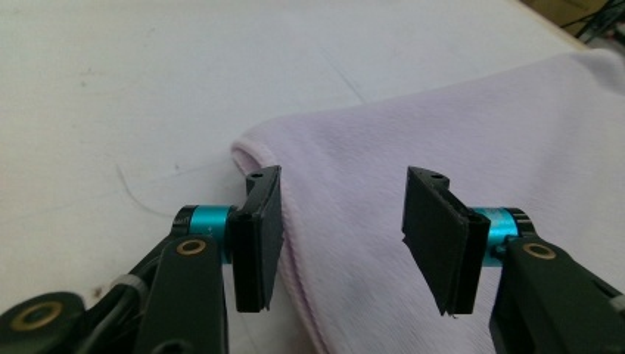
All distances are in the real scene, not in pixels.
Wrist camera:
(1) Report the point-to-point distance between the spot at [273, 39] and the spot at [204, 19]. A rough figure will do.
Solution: 49 mm.
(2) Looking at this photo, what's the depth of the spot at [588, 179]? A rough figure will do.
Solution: 216 mm.
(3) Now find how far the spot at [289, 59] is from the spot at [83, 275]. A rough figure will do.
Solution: 168 mm.
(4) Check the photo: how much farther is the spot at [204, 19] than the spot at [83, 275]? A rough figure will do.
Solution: 112 mm.
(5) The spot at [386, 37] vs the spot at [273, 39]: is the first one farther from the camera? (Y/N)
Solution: Y.
